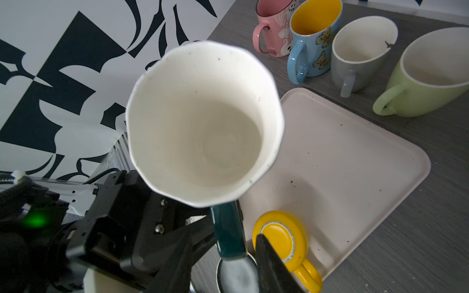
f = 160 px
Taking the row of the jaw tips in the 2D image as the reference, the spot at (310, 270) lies below it.
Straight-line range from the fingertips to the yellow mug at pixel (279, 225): 18 centimeters.
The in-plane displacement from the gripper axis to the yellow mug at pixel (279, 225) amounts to 8 centimeters to the right and 12 centimeters down.
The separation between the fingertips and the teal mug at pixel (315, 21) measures 41 centimeters.
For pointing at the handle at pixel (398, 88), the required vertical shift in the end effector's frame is up.
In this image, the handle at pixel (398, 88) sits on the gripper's right.
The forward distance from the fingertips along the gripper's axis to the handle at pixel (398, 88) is 18 centimeters.
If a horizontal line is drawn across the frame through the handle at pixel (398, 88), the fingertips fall below it.
